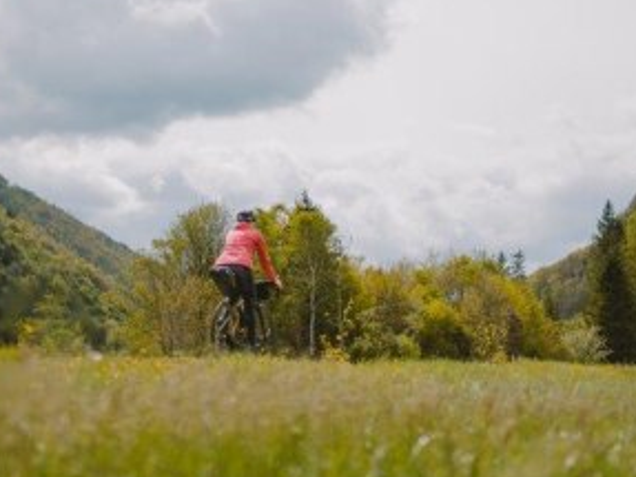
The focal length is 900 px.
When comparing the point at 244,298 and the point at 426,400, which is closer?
the point at 426,400

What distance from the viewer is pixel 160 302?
36.5m

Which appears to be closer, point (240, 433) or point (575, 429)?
point (240, 433)

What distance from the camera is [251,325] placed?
20.5 metres

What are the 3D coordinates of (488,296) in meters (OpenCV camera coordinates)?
(12.52, 4.16, 66.11)

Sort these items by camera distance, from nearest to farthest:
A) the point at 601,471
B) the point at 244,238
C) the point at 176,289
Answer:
the point at 601,471 < the point at 244,238 < the point at 176,289

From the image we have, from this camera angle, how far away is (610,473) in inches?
167

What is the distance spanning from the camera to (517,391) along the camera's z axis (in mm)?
8591

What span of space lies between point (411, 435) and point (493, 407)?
1.51 metres

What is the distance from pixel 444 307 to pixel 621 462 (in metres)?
53.9

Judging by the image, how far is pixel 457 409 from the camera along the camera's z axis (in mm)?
6280

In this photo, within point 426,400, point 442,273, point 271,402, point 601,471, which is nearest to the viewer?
point 601,471

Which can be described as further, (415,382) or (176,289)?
(176,289)

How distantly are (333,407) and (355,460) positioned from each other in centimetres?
138

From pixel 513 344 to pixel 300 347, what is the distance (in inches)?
896

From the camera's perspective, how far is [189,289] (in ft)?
116

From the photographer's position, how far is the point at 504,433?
503 cm

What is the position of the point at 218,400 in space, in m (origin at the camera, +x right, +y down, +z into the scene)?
(-0.54, 0.88, 5.03)

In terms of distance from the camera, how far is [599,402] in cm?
765

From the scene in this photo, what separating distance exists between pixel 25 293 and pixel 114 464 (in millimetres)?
3330

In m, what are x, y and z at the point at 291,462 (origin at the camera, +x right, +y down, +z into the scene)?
(-0.12, 1.04, 4.31)

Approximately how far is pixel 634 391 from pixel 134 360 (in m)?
6.40

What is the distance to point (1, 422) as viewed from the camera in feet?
13.4
